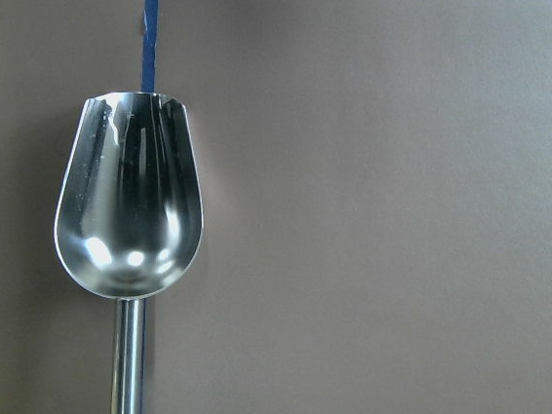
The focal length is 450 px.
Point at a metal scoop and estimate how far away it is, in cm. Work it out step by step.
Position in the image: (128, 228)
Edge pixels: (54, 240), (182, 272)
Span in pixels = √((182 - 54)² + (272 - 240)²) = 132 px
Physical span ≈ 8.8 cm
Distance = focal length · physical span / span in pixels = 450 · 8.8 / 132 = 30.0 cm
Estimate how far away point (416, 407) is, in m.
0.352
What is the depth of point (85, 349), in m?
0.347
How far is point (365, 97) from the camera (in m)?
0.345
